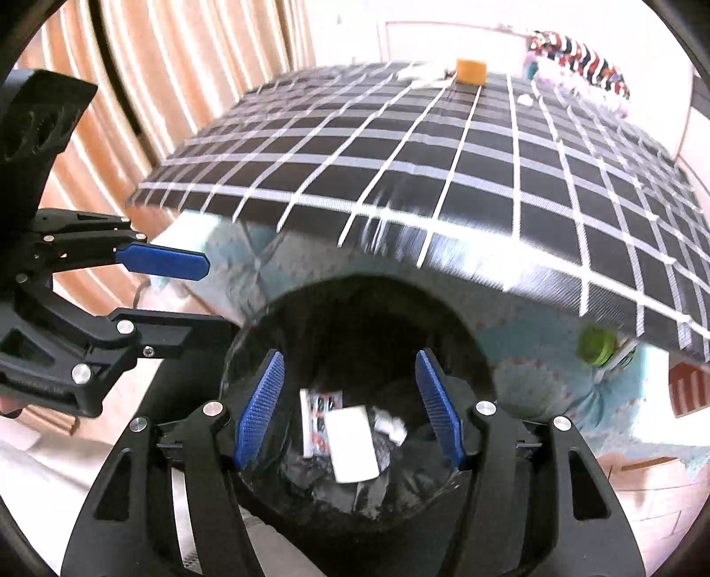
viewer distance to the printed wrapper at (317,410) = 301 mm
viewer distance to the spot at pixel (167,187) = 237 mm
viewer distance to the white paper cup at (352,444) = 273 mm
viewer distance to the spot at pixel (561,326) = 330 mm
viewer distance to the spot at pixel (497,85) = 261 mm
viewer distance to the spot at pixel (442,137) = 189 mm
